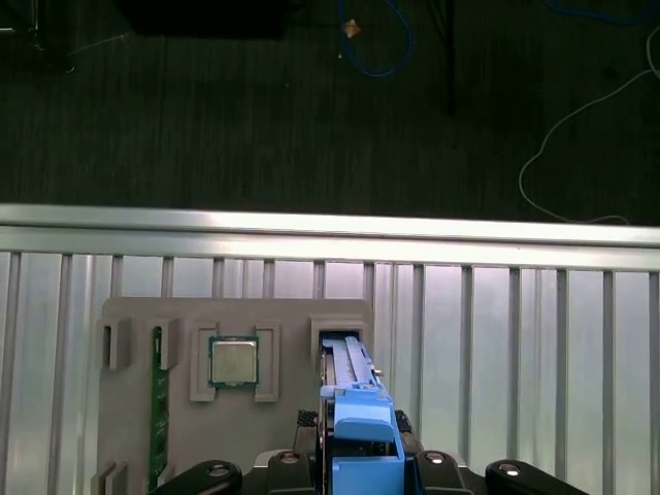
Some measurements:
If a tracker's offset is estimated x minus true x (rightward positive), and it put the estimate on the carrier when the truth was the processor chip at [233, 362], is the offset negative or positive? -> positive
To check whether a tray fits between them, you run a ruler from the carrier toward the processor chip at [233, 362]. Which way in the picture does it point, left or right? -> left
